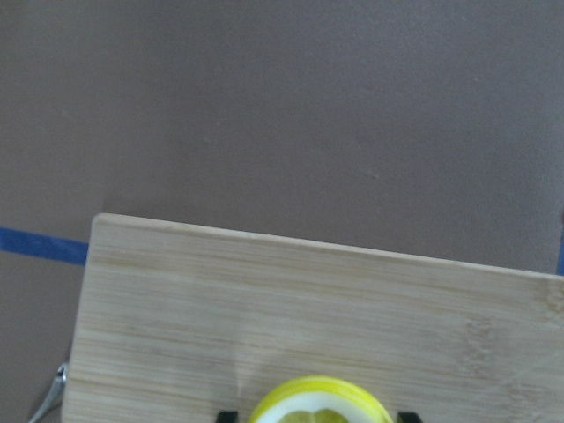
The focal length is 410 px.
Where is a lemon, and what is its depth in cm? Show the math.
Position in the image: (320, 401)
Edges: (262, 399), (377, 399)
Apparent size = 377 - 262 = 115 px
True size ≈ 4.3 cm
Distance from the camera = focal length · true size / apparent size = 410 · 4.3 / 115 = 15.3 cm
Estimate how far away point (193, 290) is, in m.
0.161
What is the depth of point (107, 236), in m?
0.164
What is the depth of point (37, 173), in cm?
18.4
